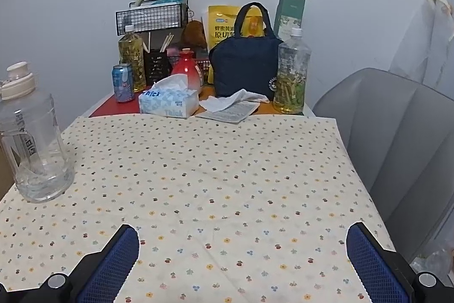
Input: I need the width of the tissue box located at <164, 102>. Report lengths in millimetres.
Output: 73 millimetres
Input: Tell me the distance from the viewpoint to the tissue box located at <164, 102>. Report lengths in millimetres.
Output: 622 millimetres
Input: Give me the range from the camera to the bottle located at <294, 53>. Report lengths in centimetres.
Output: 62.9 centimetres
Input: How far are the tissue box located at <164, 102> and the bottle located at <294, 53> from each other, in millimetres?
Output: 351 millimetres
